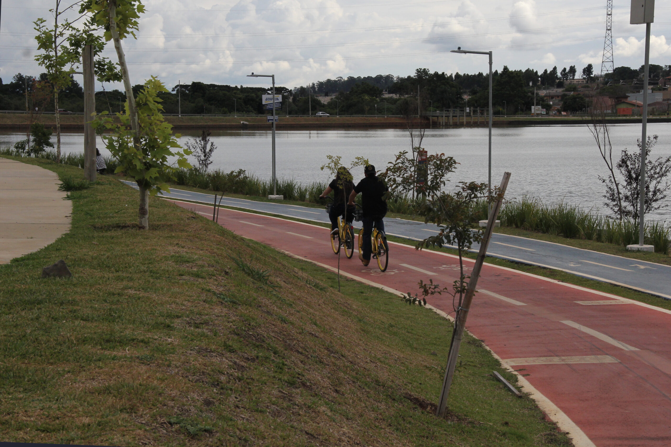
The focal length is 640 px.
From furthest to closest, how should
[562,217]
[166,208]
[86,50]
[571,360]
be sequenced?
[562,217], [86,50], [166,208], [571,360]

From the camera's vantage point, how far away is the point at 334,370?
5367 millimetres

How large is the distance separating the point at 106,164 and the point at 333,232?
24.2m

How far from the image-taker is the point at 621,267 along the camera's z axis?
14180mm

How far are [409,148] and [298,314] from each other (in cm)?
6326

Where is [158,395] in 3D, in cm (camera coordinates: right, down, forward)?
(-103, 100, 370)

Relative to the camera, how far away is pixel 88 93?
15156 mm

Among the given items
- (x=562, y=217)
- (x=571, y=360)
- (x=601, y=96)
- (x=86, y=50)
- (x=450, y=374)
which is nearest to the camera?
(x=450, y=374)

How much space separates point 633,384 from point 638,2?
39.7 feet

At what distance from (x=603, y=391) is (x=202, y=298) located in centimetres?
446

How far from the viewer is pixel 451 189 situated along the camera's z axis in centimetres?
3862

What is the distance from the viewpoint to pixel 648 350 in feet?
27.5

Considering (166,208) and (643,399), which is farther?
(166,208)

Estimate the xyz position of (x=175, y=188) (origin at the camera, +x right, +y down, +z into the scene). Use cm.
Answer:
(-827, -183, 3284)

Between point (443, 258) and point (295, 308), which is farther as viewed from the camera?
point (443, 258)

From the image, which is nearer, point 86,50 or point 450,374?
point 450,374

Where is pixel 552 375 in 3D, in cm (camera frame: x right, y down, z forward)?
(256, 180, 751)

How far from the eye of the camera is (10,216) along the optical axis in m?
10.7

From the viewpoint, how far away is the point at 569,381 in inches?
288

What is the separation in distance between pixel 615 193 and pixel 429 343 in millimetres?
20728

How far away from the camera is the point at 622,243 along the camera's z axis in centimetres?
1762

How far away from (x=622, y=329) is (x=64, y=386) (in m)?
8.20

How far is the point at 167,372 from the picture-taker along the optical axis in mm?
4059
